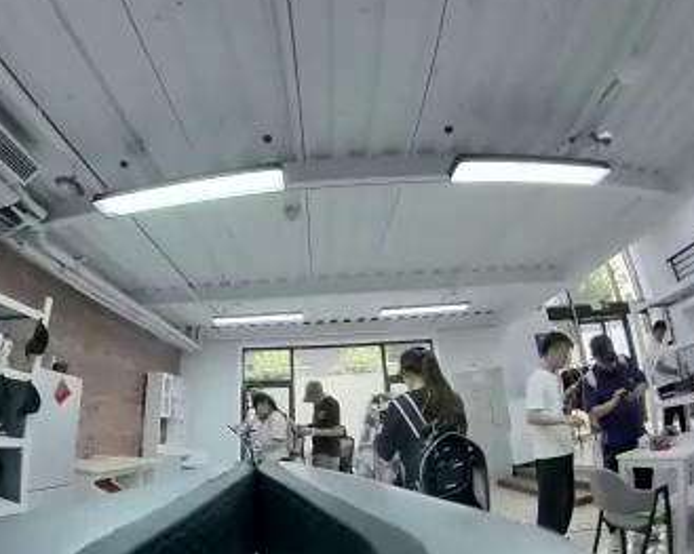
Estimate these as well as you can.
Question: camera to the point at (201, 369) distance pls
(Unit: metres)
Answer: Somewhere near 4.595 metres.

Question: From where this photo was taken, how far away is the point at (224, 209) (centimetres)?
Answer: I'd estimate 255.9 centimetres.

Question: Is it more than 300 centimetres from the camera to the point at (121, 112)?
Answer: No

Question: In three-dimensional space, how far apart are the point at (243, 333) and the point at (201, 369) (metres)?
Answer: Roughly 0.922 metres in a straight line.

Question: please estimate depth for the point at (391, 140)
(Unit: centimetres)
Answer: I'd estimate 214.0 centimetres.

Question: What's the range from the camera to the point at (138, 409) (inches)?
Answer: The camera is 146.1 inches from the point at (138, 409).

